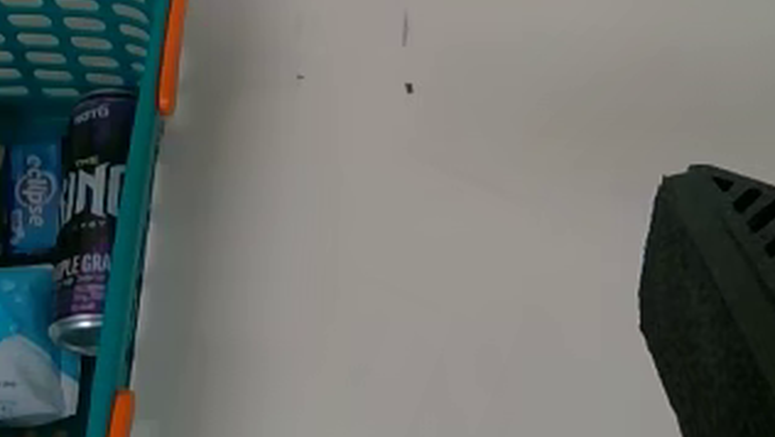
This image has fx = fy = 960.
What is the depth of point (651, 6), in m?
0.531
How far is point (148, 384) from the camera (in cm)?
43.5
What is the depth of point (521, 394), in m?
0.434
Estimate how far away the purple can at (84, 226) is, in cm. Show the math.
True size ~ 15.5 cm
Edges: (66, 345), (105, 92)
Apparent size = sqrt((105 - 66)**2 + (345 - 92)**2) = 256 px
Depth = focal length * true size / apparent size = 960 * 15.5 / 256 = 58.1 cm
